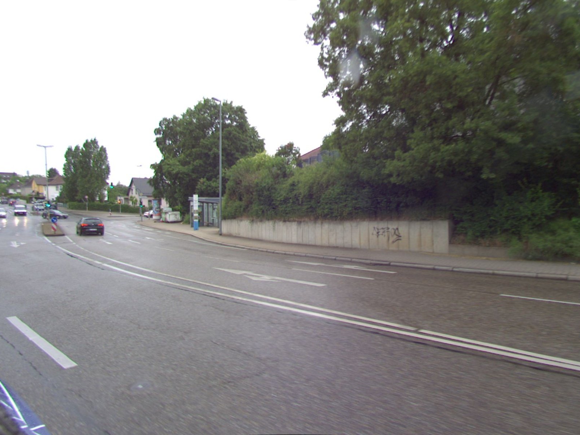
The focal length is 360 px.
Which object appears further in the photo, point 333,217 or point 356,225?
point 333,217

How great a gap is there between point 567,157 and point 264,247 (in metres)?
13.8

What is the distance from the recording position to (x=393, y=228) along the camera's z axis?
15.0 metres

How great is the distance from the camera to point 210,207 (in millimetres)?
41594

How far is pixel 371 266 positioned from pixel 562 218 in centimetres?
594

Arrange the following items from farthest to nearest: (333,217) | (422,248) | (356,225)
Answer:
(333,217) → (356,225) → (422,248)

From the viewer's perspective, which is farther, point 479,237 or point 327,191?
point 327,191

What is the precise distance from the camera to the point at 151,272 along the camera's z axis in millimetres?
10777

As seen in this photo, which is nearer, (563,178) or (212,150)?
(563,178)

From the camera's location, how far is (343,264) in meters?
12.9

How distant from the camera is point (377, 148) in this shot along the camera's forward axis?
15521 mm

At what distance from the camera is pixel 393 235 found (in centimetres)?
1494

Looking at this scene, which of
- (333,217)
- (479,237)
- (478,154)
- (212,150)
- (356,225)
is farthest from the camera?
(212,150)

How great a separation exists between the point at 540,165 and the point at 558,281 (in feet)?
18.9

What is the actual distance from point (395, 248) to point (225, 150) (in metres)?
37.0

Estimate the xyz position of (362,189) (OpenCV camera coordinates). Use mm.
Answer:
(3221, -1201, 16057)

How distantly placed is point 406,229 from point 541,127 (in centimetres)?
565

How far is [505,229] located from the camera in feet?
40.0

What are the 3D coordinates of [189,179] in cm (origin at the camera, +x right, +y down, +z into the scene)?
(-1357, -503, 4908)

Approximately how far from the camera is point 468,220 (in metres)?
13.0

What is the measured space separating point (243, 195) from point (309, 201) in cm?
847

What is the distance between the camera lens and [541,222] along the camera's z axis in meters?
11.2

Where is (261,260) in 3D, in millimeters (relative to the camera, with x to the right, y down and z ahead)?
(-1109, 1668, 14371)
